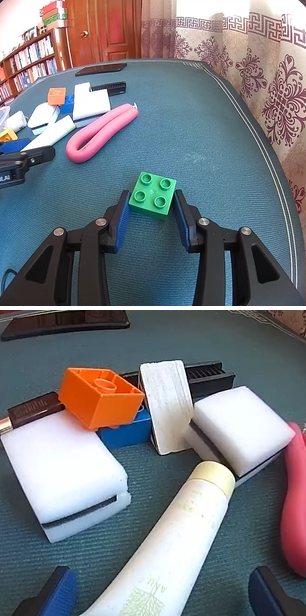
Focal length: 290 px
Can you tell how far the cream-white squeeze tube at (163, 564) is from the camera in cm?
around 10.7 centimeters
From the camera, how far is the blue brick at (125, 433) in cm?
around 16.7 centimeters
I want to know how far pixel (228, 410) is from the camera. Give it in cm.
around 15.4 centimeters
